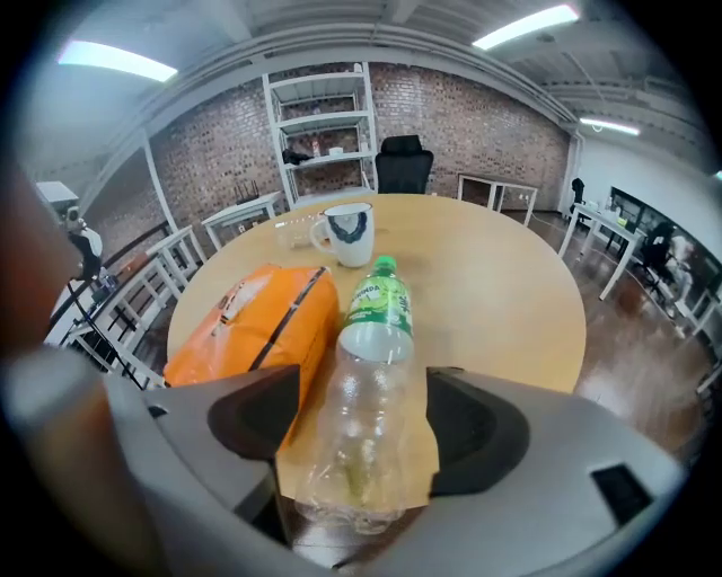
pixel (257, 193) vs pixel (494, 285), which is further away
Pixel (257, 193) is farther.
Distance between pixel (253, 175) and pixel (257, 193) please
They're about 0.40 m apart.
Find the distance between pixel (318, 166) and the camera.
It's about 2.01 m away.
